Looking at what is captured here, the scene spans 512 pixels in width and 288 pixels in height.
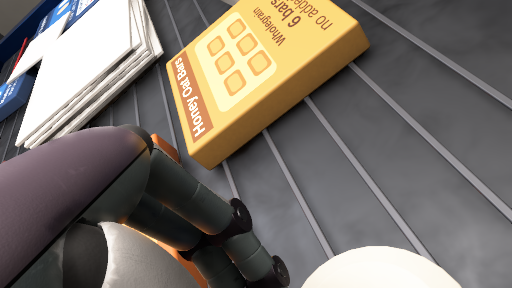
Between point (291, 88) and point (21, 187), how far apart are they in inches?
16.35

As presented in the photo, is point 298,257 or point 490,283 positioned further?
point 298,257

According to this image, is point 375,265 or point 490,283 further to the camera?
point 490,283

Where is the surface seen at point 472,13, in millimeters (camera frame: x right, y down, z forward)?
(235, -142, 424)

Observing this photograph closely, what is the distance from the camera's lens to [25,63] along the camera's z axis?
4.359 ft

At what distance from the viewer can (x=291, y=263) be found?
382mm

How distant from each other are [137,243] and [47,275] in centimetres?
2.0

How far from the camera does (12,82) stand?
131.9 cm

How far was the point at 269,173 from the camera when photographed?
0.466 m

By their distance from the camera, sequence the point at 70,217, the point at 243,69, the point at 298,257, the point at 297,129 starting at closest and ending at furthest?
the point at 70,217
the point at 298,257
the point at 297,129
the point at 243,69

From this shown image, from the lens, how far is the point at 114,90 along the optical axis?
2.644ft

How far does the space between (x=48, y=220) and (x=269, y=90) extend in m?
0.408

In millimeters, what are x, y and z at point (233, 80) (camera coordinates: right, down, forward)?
(-30, -86, 526)

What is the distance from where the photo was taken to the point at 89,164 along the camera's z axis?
0.307 ft

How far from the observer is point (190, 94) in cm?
57.2

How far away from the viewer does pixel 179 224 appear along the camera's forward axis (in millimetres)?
160

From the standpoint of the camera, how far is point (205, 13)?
2.748 ft

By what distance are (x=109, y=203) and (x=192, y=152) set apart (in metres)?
0.401

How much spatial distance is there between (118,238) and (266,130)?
0.424m

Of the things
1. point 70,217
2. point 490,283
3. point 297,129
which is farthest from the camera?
point 297,129

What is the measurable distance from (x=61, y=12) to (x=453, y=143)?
1.677 m

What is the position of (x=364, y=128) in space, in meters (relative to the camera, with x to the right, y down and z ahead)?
(0.117, -0.017, 0.422)
